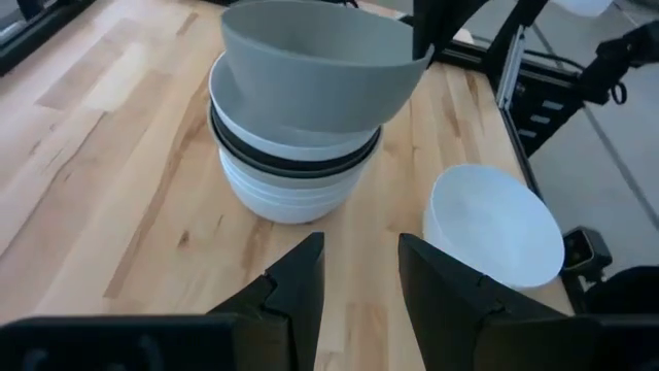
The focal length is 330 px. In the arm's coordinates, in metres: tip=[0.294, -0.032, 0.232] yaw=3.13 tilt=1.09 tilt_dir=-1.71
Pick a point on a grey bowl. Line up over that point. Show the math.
Grey bowl: at (319, 72)
Going straight down, the gripper lands: below the image
Gap right in the image ≈ -0.016 m
Gap up in the image ≈ 0.119 m
Image right, in the arm's axes = (cos(yaw), sin(yaw)) = (cos(3.13), sin(3.13)) = (-1.000, 0.012)
Image up, in the arm's axes = (-sin(yaw), cos(yaw)) = (-0.012, -1.000)
Move = gap right · image right + gap up · image up = -0.016 · (-1.000, 0.012) + 0.119 · (-0.012, -1.000) = (0.015, -0.119) m
Target = tip + move = (0.294, -0.032) + (0.015, -0.119) = (0.309, -0.151) m
Distance to move = √(0.015² + (-0.119)²) = 0.120 m
Lined up before moving (within 0.02 m)? 0.120 ≥ 0.02, so no
